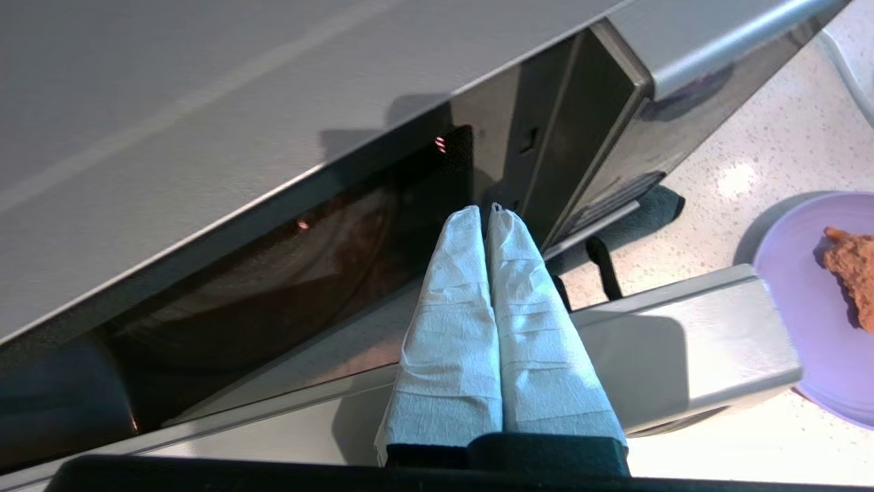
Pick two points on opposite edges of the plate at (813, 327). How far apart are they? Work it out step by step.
Physical span ≈ 17.1 cm
Opposite edges: (813, 199), (813, 401)
Span in the image = 401 - 199 = 202 px
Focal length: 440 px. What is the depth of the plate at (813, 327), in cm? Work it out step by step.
Depth = focal length × physical span / span in the image = 440 × 17.1 / 202 = 37.2 cm
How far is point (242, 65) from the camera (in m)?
0.141
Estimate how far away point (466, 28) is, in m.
0.135
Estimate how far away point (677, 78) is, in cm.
12.7
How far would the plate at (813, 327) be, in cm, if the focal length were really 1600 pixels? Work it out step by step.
Depth = focal length × physical span / span in the image = 1600 × 17.1 / 202 = 135.4 cm
